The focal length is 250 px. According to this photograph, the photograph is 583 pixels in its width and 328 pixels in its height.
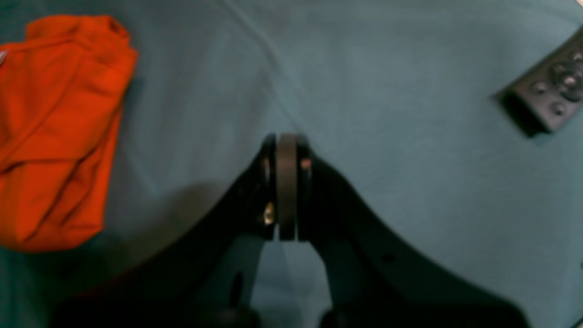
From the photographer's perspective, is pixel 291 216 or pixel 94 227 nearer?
pixel 291 216

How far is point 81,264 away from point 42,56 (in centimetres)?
15.8

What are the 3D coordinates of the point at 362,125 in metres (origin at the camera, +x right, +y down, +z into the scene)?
(0.053, -0.029, 0.187)

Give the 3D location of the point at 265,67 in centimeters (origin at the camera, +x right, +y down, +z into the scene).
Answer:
(-2.2, -7.9, 20.4)

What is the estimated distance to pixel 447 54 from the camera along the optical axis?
187 millimetres

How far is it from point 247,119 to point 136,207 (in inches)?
4.40

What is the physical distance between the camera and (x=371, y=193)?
17.8cm

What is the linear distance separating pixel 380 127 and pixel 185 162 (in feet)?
0.503

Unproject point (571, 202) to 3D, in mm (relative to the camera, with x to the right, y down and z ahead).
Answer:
(185, 25, 161)

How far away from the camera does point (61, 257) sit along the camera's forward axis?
197mm

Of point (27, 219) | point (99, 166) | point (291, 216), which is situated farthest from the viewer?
point (99, 166)

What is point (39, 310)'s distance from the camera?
191 mm

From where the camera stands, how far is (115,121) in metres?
0.203

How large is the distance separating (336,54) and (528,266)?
197mm

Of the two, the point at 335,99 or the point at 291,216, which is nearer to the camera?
the point at 291,216

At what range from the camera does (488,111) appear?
177 millimetres

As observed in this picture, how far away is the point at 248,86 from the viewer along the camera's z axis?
0.203 meters

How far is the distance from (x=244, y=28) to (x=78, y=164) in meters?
0.168

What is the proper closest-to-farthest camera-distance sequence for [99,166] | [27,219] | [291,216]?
[291,216]
[27,219]
[99,166]

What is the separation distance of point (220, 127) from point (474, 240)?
19.9 centimetres

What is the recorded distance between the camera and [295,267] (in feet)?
0.574

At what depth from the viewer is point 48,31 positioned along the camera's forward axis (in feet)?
0.601
